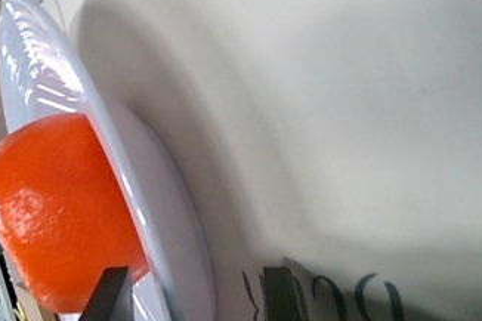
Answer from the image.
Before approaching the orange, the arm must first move 0.05 m to the left and 0.02 m up.
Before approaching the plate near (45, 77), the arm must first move 0.07 m to the left and 0.06 m up.
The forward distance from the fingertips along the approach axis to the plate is 0.08 m.
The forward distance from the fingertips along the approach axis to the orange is 0.02 m.
